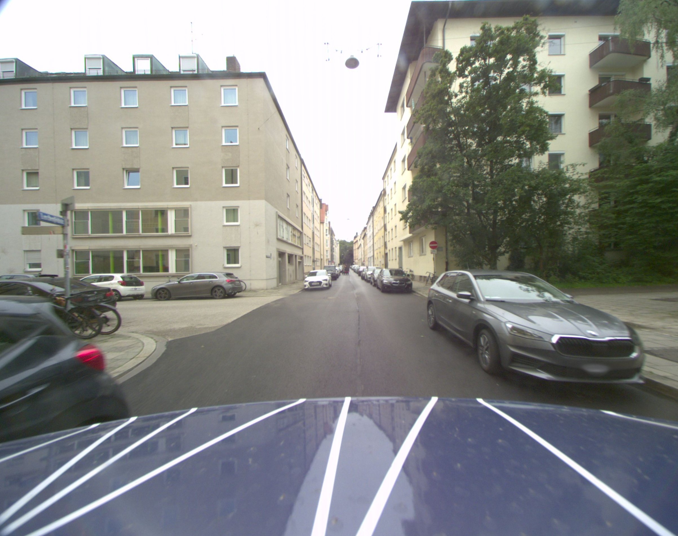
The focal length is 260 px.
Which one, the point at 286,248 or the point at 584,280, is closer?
the point at 584,280

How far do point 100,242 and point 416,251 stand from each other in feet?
77.7

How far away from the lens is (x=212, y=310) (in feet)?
33.4

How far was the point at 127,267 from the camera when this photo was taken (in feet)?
59.5

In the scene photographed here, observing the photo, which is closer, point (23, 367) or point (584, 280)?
point (23, 367)

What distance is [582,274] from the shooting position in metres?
13.8

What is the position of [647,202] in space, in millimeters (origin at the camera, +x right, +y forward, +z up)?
(15122, 11995, 3222)

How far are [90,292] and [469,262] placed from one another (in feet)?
63.7

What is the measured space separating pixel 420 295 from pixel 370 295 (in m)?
2.67

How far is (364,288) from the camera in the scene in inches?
745

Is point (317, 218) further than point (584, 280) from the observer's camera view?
Yes

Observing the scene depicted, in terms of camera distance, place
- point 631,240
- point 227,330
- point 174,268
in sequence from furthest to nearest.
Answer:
point 174,268, point 631,240, point 227,330

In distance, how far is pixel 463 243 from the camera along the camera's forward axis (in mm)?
13740

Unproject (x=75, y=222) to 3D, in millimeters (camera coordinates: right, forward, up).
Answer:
(-17981, 18289, 3100)

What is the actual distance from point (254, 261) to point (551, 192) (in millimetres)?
16833

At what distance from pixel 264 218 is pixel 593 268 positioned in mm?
19584

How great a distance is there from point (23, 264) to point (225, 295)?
1668cm

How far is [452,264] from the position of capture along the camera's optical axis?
701 inches

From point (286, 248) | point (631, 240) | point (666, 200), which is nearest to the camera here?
point (666, 200)

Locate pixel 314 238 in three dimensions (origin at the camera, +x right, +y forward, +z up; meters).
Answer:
(-3.96, 42.59, 4.87)

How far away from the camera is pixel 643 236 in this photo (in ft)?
40.4

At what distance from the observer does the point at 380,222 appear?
47154mm

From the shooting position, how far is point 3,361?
4.67ft
